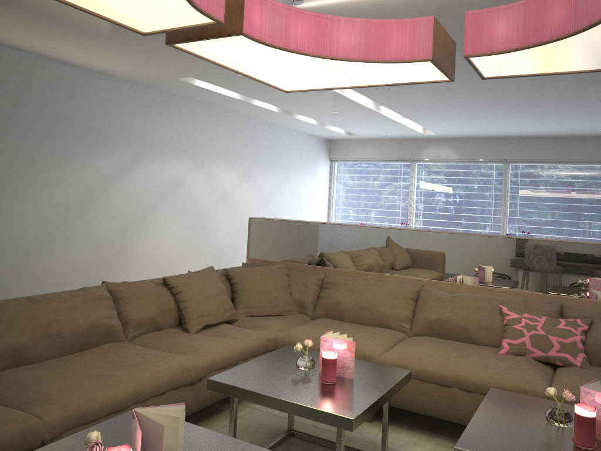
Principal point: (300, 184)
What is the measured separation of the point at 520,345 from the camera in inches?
108

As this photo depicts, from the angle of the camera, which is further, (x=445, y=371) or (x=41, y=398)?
(x=445, y=371)

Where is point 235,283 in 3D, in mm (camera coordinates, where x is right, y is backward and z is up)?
(-434, -3439, -654)

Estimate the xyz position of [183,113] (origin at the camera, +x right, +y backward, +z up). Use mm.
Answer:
(-1611, -7177, 990)

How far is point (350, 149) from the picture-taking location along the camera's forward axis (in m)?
10.9

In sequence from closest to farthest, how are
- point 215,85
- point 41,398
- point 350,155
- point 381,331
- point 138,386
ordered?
point 41,398 → point 138,386 → point 381,331 → point 215,85 → point 350,155

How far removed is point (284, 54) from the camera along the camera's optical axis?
2651 millimetres

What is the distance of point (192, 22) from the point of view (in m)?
2.24

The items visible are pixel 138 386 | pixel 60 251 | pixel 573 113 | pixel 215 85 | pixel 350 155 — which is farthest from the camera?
pixel 350 155

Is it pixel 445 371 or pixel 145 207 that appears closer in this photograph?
pixel 445 371

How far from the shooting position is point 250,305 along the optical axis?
336 centimetres

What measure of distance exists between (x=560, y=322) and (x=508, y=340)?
281 mm

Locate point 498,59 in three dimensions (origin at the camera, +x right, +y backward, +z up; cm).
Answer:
(97, -253, 61)

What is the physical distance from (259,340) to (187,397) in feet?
2.01

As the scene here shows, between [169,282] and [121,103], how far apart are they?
3863mm

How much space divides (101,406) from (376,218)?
9019mm

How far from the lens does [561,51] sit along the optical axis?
2372mm

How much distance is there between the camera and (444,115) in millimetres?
7446

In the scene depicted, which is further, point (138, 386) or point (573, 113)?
point (573, 113)

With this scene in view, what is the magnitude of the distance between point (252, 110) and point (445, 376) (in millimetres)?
5898

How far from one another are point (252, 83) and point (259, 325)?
139 inches

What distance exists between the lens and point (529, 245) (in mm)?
3164

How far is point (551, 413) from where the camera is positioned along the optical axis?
72.8 inches
